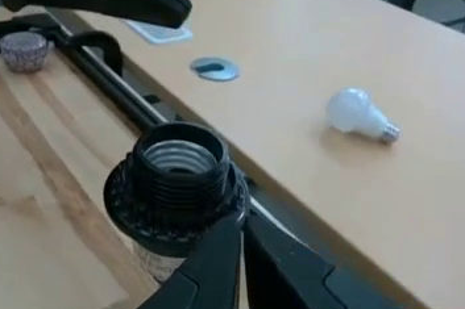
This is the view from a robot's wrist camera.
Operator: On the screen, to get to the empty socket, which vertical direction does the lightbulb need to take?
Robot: down
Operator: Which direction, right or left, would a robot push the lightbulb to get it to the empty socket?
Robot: left
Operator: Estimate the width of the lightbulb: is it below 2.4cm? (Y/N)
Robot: N
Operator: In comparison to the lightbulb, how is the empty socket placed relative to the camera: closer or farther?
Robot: closer
